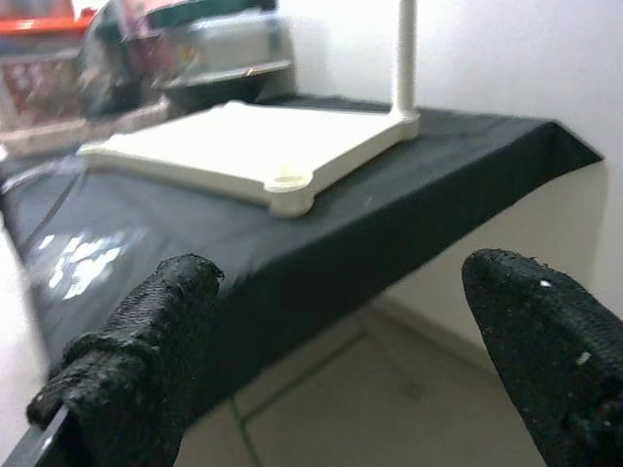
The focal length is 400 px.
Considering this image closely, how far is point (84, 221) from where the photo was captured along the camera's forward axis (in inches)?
19.69

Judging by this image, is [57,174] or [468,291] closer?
[468,291]

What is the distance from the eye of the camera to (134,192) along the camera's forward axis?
58.1cm

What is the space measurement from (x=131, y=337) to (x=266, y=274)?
0.972 feet

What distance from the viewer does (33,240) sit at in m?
0.472

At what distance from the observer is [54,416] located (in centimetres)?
5.3

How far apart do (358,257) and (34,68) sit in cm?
118.4

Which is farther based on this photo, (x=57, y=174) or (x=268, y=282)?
(x=57, y=174)

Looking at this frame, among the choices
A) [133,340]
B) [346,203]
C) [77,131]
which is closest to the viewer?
[133,340]

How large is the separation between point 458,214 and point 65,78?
119.6 centimetres

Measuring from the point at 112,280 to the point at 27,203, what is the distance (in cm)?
34.8

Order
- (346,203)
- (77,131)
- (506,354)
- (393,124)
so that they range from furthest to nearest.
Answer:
(77,131) > (393,124) > (346,203) > (506,354)

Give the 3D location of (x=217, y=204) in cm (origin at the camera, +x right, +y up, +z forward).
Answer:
(-12.5, 4.1, 50.6)

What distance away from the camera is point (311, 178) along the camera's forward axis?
0.480 m

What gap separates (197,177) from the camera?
1.942 feet

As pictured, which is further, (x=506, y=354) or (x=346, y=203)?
(x=346, y=203)

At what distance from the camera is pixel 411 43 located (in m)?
0.664

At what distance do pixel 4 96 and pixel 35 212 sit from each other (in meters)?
0.802

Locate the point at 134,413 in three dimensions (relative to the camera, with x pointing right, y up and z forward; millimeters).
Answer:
(-28, -27, 60)

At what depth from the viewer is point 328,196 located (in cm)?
49.2

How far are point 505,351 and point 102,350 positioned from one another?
7.7cm

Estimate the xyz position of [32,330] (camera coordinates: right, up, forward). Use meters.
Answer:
(-0.234, -0.077, 0.325)

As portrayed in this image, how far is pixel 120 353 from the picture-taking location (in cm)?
6.1
